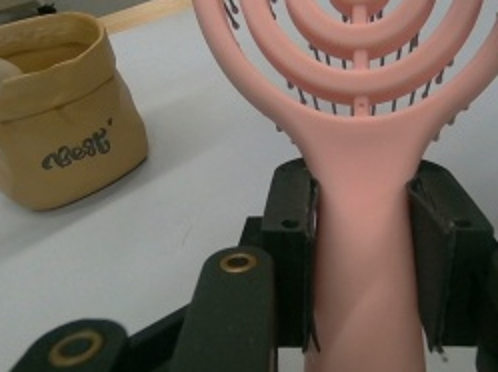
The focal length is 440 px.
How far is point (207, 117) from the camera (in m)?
0.291
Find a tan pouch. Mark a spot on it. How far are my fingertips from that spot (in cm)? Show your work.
Where the fingertips would meet: pixel (351, 198), depth: about 11.4 cm
Tan pouch: pixel (59, 131), depth: about 21.0 cm
Forward = object depth - fingertip depth = 21.0 - 11.4 = 9.6 cm
Right of the fingertips: about -13.4 cm
Down from the fingertips: about -2.6 cm
Total distance = sqrt(forward^2 + right^2 + down^2) = sqrt(9.6^2 + (-13.4)^2 + (-2.6)^2) = 16.7 cm
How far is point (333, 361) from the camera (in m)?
0.077
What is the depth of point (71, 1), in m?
1.905
